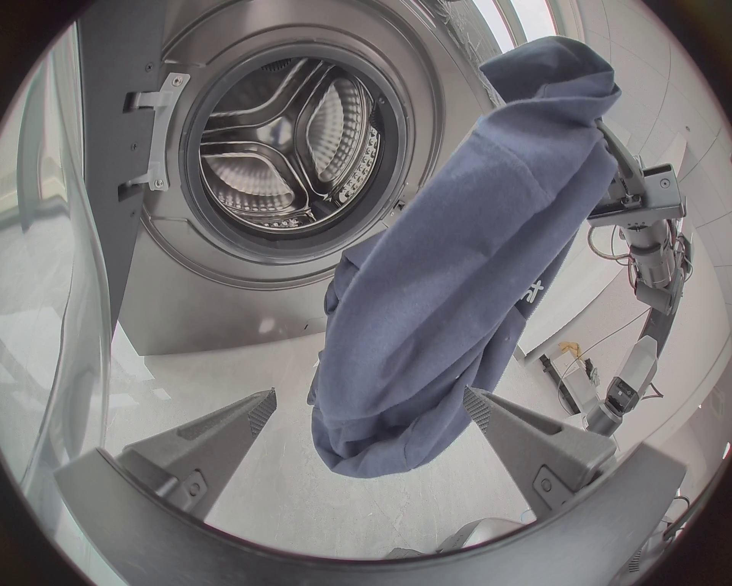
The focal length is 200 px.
[request] what is distance of the drum seen at (282, 144) to the camera
[reply] 0.391 metres
[request] How far from the camera would you say the spot at pixel (252, 256) is?
[reply] 0.288 metres
[request] Find the depth of the spot at pixel (195, 318).
[reply] 0.300 metres
